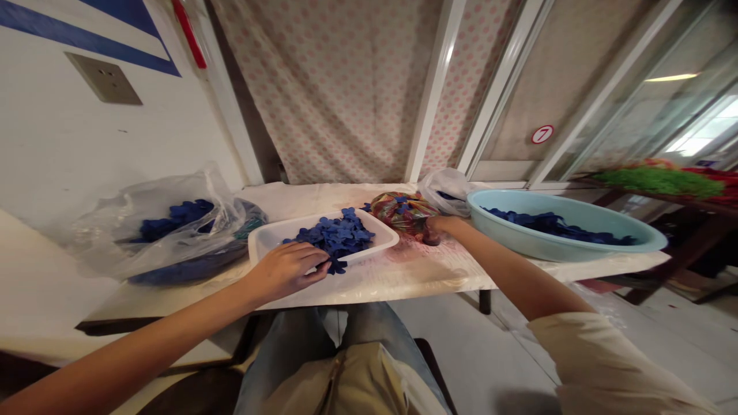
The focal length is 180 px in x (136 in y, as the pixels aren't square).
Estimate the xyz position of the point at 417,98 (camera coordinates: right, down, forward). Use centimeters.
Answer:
(24.0, -62.9, 78.5)

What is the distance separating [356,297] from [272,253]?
19.0cm

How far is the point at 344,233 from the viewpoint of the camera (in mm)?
432

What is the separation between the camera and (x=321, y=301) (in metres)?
0.312

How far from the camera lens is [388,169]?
3.258 ft

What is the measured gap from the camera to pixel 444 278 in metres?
0.366

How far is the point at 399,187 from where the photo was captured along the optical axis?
895mm

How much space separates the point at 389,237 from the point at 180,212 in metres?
0.530

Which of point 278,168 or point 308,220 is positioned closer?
point 308,220

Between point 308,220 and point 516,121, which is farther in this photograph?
point 516,121

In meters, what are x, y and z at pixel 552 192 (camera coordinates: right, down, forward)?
(1.251, -0.136, 1.187)

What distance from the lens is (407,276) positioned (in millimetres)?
364

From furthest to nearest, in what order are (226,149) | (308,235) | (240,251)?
(226,149)
(308,235)
(240,251)

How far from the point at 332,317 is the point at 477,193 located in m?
0.944

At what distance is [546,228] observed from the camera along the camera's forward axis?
464 mm

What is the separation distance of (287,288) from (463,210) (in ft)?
1.800

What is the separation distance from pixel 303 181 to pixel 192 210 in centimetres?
60.3

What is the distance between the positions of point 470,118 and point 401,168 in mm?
439

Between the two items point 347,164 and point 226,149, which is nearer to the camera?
point 226,149

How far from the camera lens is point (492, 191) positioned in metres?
0.536

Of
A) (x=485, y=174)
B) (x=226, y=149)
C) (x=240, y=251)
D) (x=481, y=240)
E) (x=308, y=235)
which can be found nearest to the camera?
(x=481, y=240)

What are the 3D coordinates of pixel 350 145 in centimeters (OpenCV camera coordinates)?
(-6.0, -42.8, 93.5)

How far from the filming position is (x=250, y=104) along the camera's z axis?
28.56 inches
